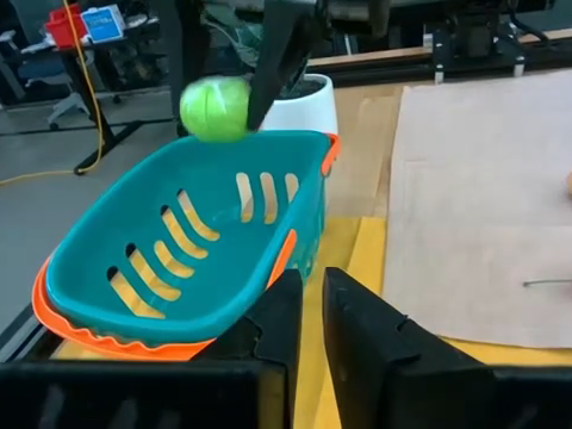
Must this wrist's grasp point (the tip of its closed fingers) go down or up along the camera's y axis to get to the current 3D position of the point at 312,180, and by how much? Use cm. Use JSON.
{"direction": "up", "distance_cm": 4.3}

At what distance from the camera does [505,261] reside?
29.7 cm

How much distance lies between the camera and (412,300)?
0.285m

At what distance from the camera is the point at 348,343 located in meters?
0.078

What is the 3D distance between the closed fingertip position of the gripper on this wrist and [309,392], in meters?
0.163

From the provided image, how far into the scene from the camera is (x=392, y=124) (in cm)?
51.4

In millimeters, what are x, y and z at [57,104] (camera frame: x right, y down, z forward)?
(-2239, -1080, 3710)

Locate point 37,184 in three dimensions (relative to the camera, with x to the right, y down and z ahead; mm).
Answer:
(-1701, -207, 2583)

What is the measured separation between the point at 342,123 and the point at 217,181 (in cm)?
23.7

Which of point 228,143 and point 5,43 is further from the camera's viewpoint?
point 5,43

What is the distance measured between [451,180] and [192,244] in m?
0.267

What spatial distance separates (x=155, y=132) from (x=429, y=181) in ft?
9.171

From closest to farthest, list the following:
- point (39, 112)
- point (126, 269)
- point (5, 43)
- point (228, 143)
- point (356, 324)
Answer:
1. point (356, 324)
2. point (126, 269)
3. point (228, 143)
4. point (5, 43)
5. point (39, 112)

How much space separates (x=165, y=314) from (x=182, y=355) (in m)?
0.135

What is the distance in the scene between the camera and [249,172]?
1.257 ft

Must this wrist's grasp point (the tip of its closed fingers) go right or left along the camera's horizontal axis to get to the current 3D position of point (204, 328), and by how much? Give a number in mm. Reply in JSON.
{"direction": "left", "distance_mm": 48}

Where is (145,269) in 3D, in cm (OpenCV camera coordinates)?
(-12.0, 4.7, 32.6)

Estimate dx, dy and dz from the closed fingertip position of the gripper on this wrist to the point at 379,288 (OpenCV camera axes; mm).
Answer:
(65, 38, 190)

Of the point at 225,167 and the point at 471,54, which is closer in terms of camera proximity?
the point at 225,167

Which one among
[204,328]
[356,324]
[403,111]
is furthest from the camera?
[403,111]

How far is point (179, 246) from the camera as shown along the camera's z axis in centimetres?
36.3

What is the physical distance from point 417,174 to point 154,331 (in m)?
0.317

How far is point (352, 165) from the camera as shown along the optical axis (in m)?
0.456

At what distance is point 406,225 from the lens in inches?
13.83

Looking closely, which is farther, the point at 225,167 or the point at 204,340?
the point at 225,167

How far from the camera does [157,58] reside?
3.489 metres

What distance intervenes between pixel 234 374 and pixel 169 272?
32.9cm
